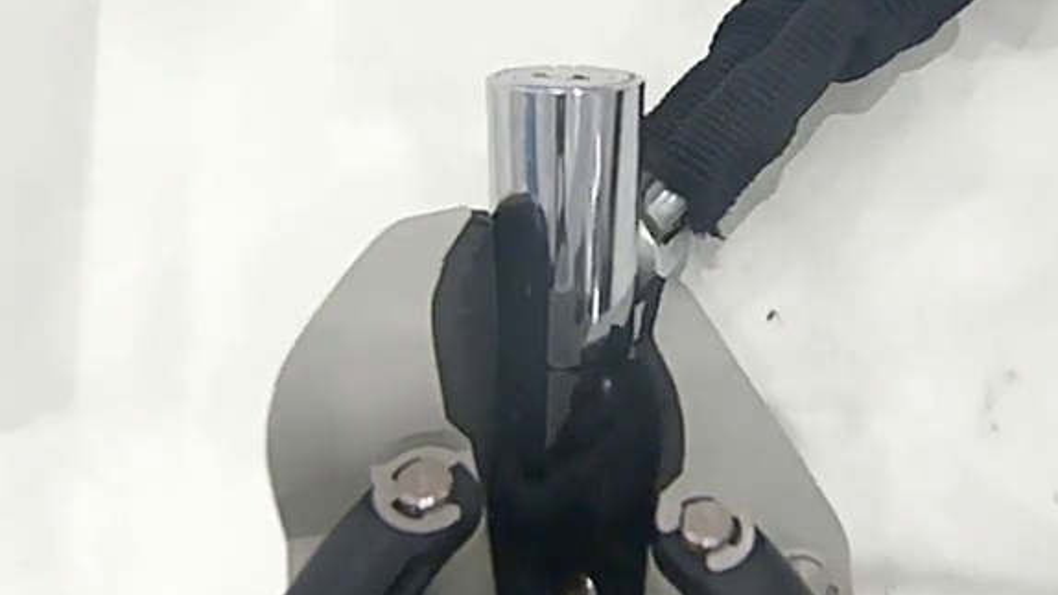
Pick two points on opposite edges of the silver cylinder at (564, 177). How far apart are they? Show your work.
Real size ≈ 3.9 cm
Edges: (564, 67), (564, 376)
Size in the image = 376 - 67 = 309 px
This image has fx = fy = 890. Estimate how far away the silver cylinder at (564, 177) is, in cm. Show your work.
Depth = focal length * real size / size in the image = 890 * 3.9 / 309 = 11.2 cm
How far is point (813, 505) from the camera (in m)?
0.096
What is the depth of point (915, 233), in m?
0.135
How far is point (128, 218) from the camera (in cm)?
15.9
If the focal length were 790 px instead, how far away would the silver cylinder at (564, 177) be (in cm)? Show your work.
Depth = focal length * real size / size in the image = 790 * 3.9 / 309 = 10.0 cm
